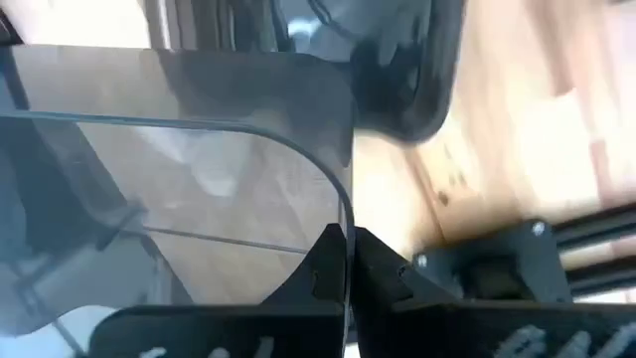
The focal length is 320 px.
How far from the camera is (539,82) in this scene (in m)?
0.269

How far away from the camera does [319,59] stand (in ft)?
0.940

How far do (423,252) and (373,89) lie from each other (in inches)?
6.60

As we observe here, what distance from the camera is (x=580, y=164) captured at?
0.934 ft

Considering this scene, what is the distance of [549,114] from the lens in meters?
0.276

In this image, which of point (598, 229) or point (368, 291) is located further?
point (598, 229)

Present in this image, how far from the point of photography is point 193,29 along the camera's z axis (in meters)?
0.307

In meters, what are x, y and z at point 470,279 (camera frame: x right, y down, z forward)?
(0.146, 0.093, 0.303)

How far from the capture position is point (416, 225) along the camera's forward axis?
33.2 cm

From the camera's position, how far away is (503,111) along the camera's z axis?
282 mm

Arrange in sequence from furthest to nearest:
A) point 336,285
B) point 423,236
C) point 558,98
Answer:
point 423,236 → point 558,98 → point 336,285

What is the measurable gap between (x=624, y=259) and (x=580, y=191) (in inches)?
3.25

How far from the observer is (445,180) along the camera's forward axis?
0.312 meters

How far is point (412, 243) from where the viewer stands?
33.9cm

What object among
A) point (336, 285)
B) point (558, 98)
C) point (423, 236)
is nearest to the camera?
point (336, 285)

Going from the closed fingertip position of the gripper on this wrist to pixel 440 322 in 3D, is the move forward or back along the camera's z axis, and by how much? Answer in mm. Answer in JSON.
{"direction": "back", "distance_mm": 66}

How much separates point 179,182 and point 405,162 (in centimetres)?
20.4

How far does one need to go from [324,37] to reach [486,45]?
13.7cm

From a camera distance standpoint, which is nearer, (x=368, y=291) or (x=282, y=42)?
(x=368, y=291)

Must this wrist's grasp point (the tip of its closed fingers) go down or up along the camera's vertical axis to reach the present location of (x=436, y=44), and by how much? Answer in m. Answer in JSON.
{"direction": "up", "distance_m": 0.135}

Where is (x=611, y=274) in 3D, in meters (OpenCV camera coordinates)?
(0.281, 0.089, 0.304)

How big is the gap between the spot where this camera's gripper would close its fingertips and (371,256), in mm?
30

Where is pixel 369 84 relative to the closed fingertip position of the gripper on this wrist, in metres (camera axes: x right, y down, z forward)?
(0.037, -0.107, 0.184)

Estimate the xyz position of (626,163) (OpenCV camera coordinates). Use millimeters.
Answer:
(270, -16, 278)

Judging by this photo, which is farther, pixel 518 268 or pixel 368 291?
pixel 518 268

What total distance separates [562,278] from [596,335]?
33.8 cm

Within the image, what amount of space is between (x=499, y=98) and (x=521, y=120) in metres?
0.028
